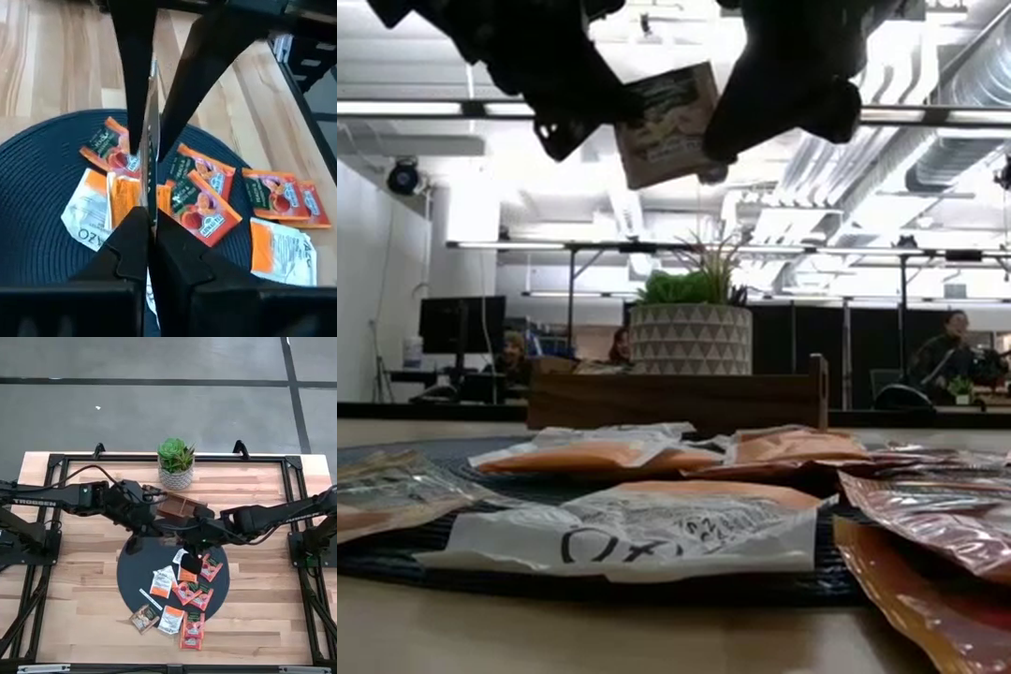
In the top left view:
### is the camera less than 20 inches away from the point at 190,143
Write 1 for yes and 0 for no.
1

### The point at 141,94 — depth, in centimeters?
Close to 13.8 centimeters.

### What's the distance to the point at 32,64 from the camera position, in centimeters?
Close to 37.8 centimeters.

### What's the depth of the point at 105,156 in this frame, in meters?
Its depth is about 0.341 meters.

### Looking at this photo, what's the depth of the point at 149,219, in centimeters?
Estimated at 9.3 centimeters.

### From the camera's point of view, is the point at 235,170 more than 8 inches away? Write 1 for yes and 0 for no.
1

